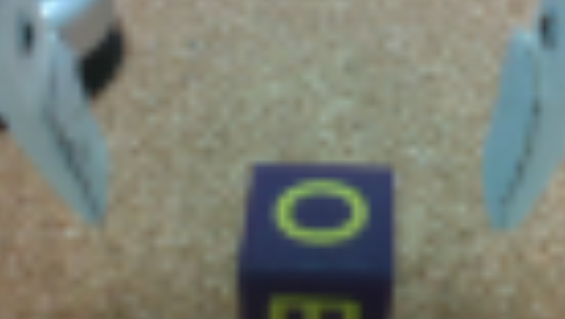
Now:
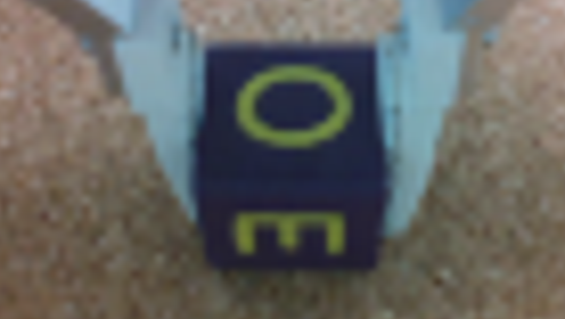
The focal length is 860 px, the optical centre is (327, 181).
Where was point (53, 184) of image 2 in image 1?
[115, 304]
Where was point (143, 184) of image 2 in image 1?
[192, 299]
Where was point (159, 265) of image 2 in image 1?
out of view
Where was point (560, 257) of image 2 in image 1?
out of view
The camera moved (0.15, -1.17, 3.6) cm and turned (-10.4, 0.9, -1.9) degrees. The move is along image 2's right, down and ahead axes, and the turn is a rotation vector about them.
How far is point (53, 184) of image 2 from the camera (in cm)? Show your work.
Match in image 1: (115, 304)
Lens distortion: small
Without the rotation = (115, 304) rotated by (10.4, -0.9, 1.9) degrees = (101, 140)
Shift in x = 101 − 53 = 48 px
Pixels from centre = 101 − 327 = -226 px
Depth = (focal length × move right − pixels from centre × move ahead) / shift = (860 × 0.15 − (-226) × 3.6) / 48 = (129 − (-813.6)) / 48 = 942.6 / 48 = 19.6 cm
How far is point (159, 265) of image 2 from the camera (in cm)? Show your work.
Match in image 1: out of view, so can't triangulate
Depth ≈ 18.6 cm
